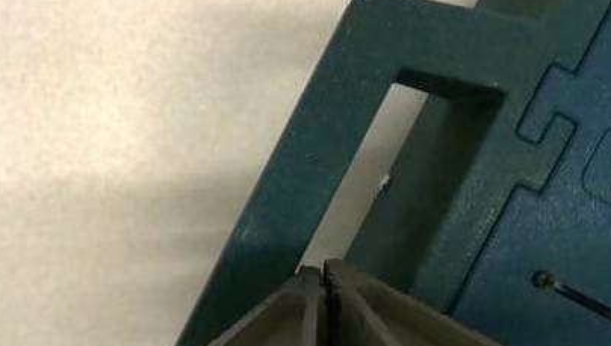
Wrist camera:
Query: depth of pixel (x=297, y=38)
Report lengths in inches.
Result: 9 inches.
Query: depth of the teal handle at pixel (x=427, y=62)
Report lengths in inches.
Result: 5 inches.
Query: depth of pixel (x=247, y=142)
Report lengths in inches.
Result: 9 inches.
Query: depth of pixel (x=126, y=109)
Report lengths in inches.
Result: 9 inches.
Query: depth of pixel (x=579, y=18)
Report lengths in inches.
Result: 5 inches.
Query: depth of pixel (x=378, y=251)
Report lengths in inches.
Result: 7 inches.
